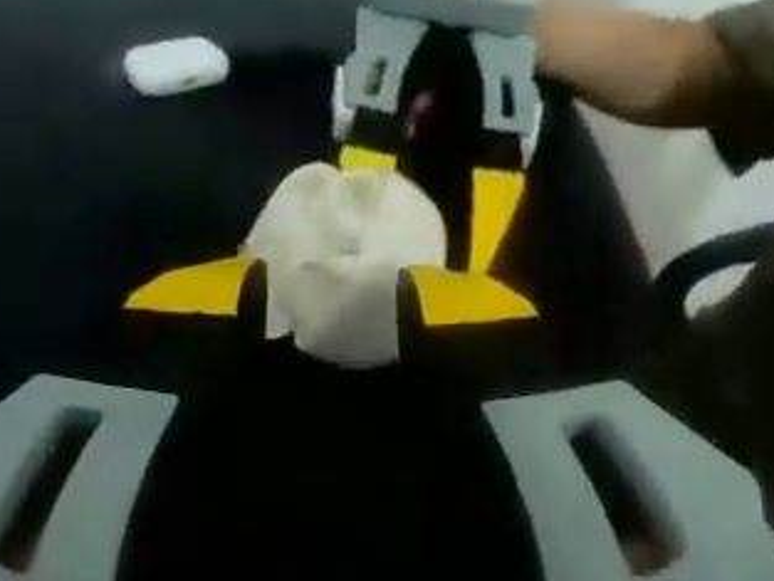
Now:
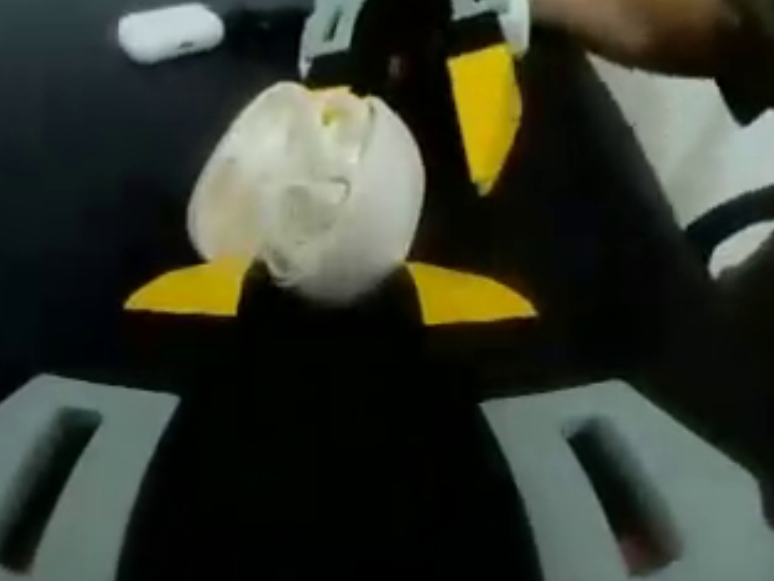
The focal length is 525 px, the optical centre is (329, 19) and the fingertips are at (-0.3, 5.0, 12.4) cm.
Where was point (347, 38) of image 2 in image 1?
[393, 98]
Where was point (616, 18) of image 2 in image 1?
[617, 80]
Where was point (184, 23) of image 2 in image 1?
[189, 57]
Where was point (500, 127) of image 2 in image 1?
[508, 218]
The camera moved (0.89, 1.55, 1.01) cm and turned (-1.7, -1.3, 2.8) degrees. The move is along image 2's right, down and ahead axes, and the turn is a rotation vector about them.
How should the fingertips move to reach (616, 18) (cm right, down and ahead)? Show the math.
Match in image 1: (617, 80)
Lens distortion: too large to triangulate
Depth by eye: about 29.4 cm
Right of the camera: about 18.0 cm
Down from the camera: about -0.1 cm
Offset = (right, down, depth) - fingertips = (18.0, -0.1, 29.4) - (-0.3, 5.0, 12.4) = (18.3, -5.1, 17.0) cm
If I closed now, would that point be between the fingertips? no
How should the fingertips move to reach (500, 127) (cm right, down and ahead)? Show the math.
Match in image 1: (508, 218)
Lens distortion: too large to triangulate
Depth by eye: about 14.2 cm
Right of the camera: about 4.9 cm
Down from the camera: about 3.1 cm
Offset = (right, down, depth) - fingertips = (4.9, 3.1, 14.2) - (-0.3, 5.0, 12.4) = (5.2, -1.9, 1.8) cm
If I closed now, would that point be between the fingertips? no
